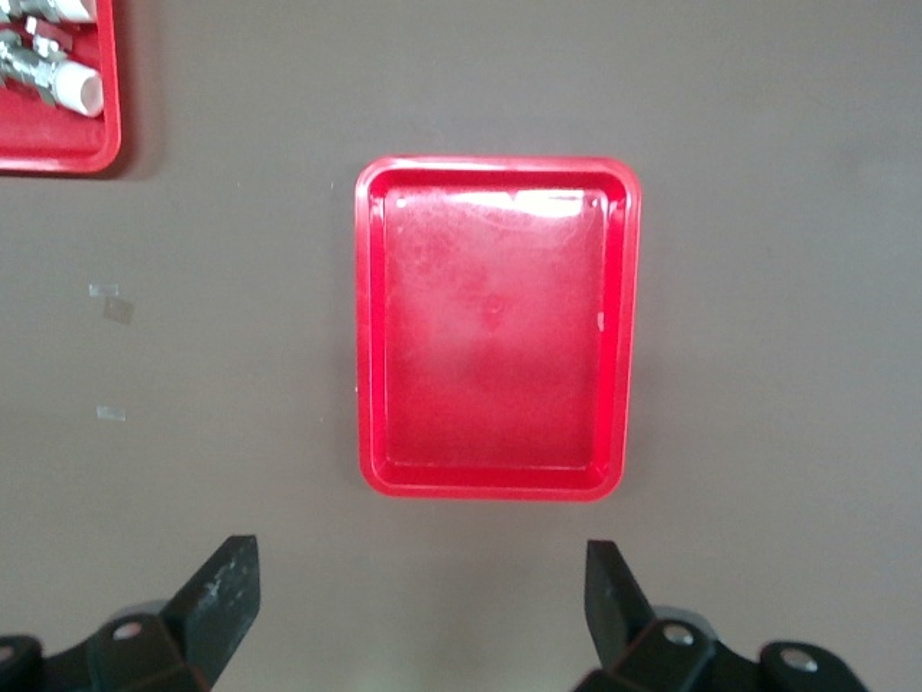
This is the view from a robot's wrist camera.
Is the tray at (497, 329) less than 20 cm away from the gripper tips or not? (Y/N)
N
